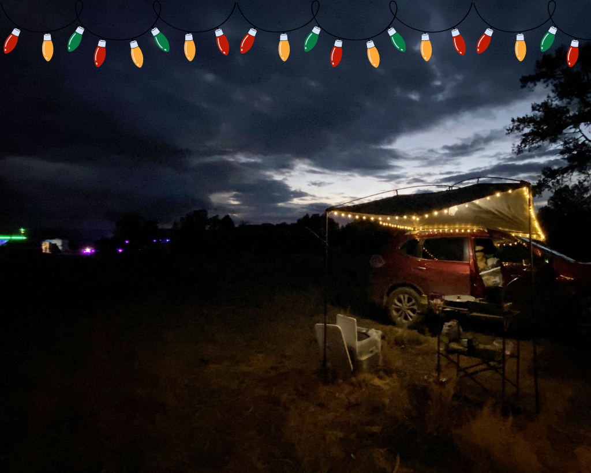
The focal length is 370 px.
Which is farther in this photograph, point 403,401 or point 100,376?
point 100,376

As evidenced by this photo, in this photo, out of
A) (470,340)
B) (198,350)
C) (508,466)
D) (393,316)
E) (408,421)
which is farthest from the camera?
(393,316)

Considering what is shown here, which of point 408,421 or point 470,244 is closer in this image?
point 408,421

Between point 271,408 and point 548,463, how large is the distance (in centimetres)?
226

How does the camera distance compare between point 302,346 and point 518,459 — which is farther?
point 302,346

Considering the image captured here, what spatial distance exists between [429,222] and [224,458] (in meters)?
4.76

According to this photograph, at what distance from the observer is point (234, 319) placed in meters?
7.37

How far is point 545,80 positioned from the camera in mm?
11641

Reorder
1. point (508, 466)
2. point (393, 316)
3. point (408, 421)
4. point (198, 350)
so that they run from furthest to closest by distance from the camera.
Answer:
point (393, 316)
point (198, 350)
point (408, 421)
point (508, 466)

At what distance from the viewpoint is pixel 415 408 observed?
3.47 meters

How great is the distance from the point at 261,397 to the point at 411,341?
2814 mm

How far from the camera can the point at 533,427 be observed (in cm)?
306

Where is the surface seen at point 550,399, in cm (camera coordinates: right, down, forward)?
(253, 162, 362)

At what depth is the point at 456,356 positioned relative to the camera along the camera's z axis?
501cm

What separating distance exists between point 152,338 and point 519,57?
21.7ft

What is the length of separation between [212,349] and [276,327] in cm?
154

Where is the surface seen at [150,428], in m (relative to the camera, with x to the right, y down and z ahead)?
(-1.27, 1.69, 3.20)

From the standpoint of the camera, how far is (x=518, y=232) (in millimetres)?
5648

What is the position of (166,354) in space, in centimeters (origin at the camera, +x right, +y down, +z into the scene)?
(-183, 167, 518)

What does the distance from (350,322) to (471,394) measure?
55.7 inches

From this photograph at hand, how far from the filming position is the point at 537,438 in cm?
293

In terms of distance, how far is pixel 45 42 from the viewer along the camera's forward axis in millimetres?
4438

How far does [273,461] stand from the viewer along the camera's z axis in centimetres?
274
